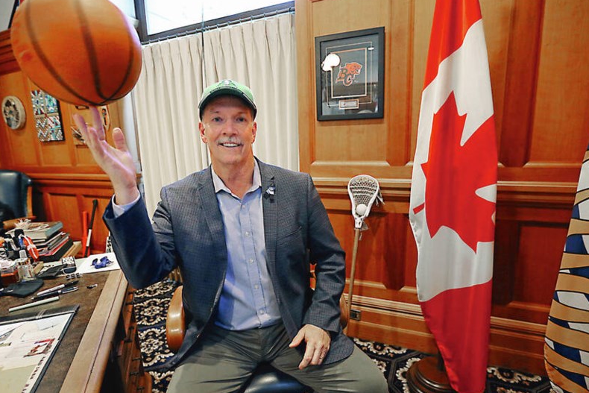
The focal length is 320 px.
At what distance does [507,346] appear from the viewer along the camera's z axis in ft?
6.49

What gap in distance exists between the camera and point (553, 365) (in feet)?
4.88

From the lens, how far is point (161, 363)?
2.03m

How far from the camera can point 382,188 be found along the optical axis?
6.89ft

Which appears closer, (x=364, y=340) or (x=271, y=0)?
(x=364, y=340)

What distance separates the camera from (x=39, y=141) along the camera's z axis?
12.8 feet

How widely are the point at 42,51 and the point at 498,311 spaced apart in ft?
8.05

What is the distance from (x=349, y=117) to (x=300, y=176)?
2.71ft

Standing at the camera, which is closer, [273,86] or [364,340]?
[364,340]

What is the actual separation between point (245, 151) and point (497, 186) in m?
1.46

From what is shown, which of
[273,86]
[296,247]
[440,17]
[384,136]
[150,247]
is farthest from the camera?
[273,86]

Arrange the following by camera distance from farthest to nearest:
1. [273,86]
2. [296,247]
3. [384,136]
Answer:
[273,86] > [384,136] > [296,247]

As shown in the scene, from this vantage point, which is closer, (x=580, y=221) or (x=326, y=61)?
(x=580, y=221)

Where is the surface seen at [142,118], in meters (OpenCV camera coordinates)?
(-1.57, -0.80, 3.34)

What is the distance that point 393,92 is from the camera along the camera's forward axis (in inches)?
80.2

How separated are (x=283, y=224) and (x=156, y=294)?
87.7 inches

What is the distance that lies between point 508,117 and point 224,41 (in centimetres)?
224

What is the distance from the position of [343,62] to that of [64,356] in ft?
6.65

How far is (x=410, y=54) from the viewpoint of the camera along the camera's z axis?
1.97m

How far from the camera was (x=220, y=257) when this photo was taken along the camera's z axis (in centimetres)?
128

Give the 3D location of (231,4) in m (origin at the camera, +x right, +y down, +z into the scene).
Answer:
(-0.58, -1.76, 3.01)

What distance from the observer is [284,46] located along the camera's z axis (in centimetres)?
259

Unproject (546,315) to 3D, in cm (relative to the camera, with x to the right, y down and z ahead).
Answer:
(146, 69, 188)
